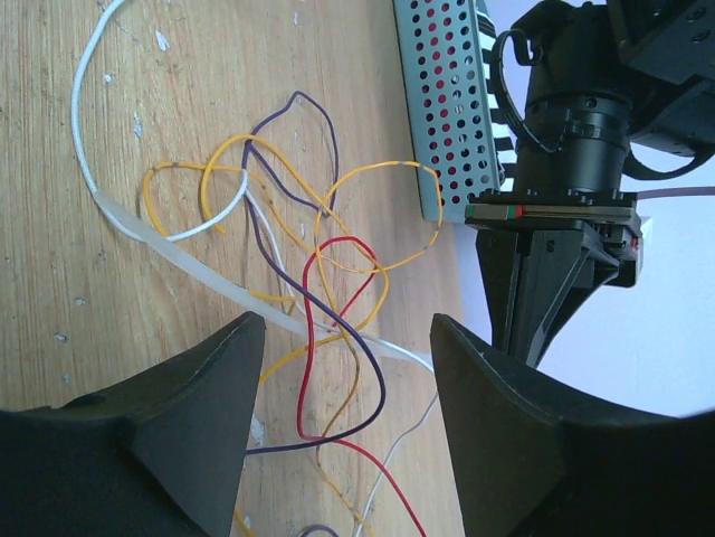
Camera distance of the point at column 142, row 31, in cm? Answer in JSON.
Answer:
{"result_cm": 15.7}
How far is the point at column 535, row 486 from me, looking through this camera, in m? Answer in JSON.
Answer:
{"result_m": 0.068}
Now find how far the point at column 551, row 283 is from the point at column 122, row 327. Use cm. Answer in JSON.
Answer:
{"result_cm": 18.1}
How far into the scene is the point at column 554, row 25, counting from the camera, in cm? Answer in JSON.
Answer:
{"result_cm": 24.7}
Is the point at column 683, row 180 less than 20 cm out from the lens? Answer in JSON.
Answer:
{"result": false}
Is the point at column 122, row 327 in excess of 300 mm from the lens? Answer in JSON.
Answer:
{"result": false}
